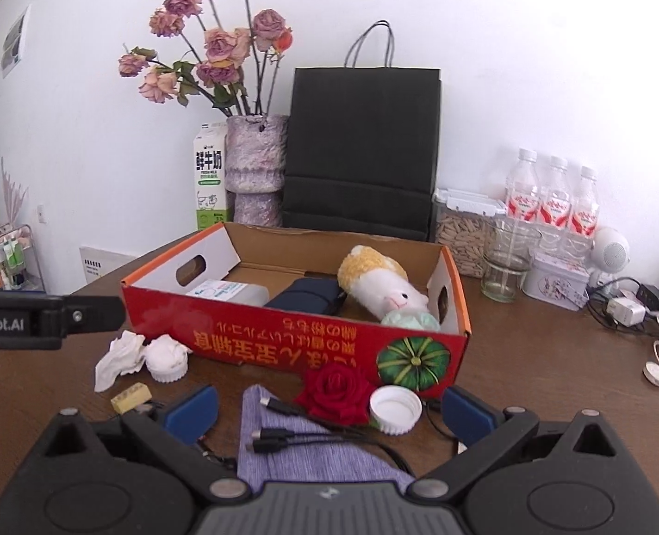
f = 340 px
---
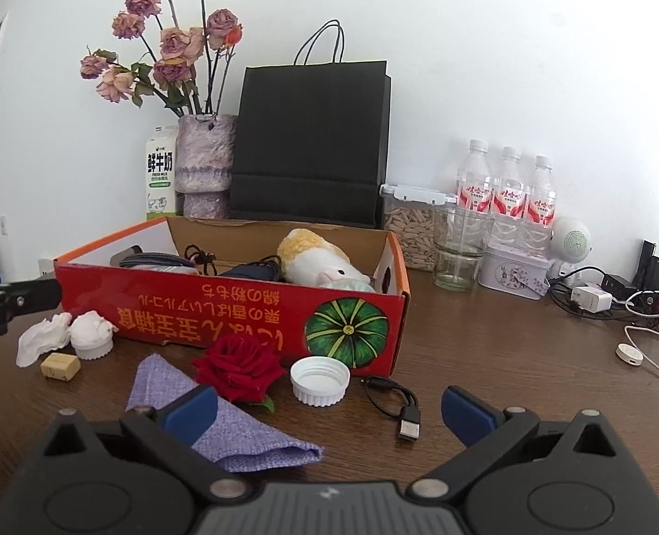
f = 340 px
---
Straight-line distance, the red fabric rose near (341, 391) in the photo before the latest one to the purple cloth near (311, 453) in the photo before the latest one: 0.054 metres.
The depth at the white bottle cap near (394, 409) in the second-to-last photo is 0.247 metres.
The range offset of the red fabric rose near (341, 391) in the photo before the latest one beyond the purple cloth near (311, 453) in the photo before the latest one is 0.039 metres.
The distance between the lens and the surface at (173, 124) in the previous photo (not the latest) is 0.776 metres.
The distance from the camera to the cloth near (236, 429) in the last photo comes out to 0.162 metres.
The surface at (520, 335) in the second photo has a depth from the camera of 0.339 metres.
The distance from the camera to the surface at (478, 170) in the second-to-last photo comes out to 0.574 metres.
